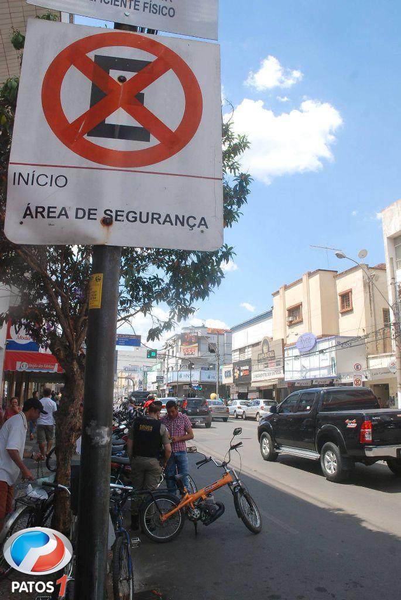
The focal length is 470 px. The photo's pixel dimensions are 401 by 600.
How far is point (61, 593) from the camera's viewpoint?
3.18 meters

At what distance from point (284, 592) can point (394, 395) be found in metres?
27.1

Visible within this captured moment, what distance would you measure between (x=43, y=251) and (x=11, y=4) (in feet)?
23.9

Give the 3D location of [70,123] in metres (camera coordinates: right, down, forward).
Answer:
(-0.59, -0.80, 2.13)

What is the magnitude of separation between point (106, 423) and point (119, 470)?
237 inches

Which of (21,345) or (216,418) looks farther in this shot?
(216,418)

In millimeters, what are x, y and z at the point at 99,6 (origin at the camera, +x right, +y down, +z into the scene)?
(-501, -1452, 2320)

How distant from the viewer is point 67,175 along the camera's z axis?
2.08 metres

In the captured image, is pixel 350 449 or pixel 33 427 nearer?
pixel 350 449

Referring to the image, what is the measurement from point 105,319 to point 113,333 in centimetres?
7

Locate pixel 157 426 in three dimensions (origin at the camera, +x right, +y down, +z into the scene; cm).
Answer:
(-65, 190, 704)

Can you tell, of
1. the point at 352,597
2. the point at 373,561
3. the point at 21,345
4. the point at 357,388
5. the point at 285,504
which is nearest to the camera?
the point at 352,597

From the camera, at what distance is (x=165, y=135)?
2.21 metres

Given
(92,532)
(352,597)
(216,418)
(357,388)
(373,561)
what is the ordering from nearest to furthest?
(92,532) < (352,597) < (373,561) < (357,388) < (216,418)

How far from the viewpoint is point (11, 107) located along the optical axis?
6.07 m

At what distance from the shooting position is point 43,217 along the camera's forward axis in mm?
2025

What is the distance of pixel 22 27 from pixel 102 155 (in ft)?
36.1

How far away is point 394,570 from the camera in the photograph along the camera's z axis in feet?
17.1

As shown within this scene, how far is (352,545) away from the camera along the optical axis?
6.12m

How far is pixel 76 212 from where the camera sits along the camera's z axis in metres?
2.05

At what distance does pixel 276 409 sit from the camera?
13.1 metres

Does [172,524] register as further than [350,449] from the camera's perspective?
No

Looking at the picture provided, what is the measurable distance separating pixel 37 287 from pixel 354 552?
571 cm
